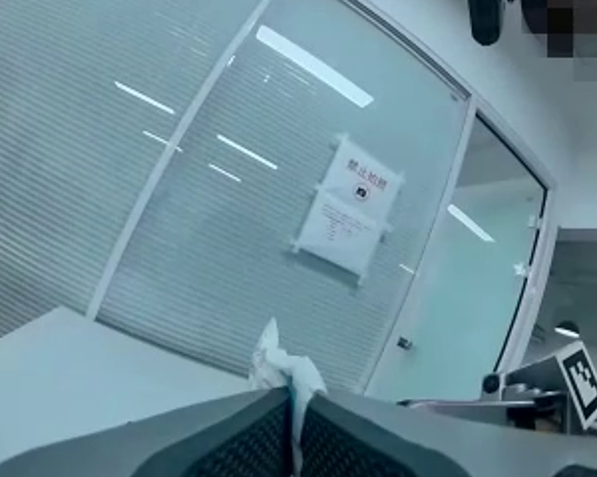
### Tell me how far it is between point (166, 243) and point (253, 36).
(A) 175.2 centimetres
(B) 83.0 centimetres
(B) 83.0 centimetres

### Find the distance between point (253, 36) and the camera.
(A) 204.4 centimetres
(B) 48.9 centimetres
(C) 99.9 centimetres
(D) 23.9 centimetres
(C) 99.9 centimetres

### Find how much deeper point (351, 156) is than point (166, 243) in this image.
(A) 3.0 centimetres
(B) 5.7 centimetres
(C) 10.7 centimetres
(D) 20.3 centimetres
(D) 20.3 centimetres

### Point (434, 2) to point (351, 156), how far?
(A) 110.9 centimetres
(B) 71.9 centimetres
(A) 110.9 centimetres

